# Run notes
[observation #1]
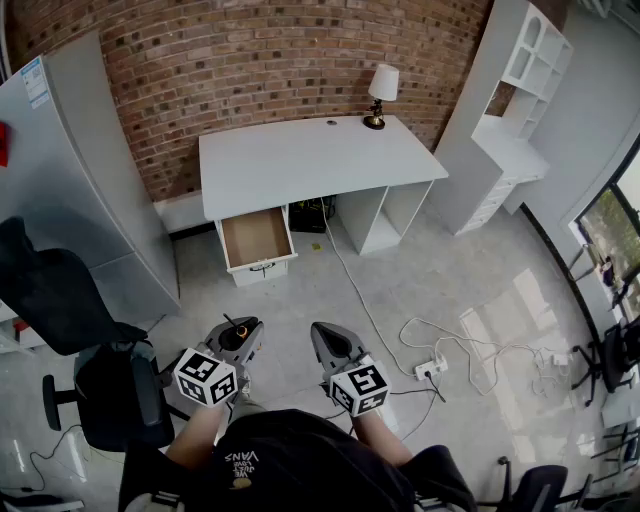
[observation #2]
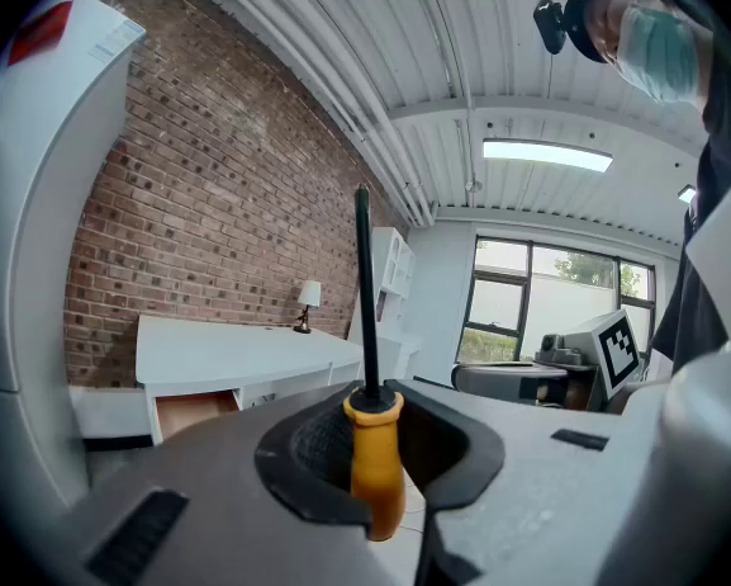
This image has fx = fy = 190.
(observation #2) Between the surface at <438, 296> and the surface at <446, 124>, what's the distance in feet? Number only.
7.8
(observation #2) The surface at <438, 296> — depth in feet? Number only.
9.8
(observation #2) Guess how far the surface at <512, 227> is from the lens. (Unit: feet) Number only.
8.6
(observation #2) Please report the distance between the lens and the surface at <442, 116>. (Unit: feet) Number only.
4.1
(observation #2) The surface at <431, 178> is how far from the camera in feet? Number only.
8.1
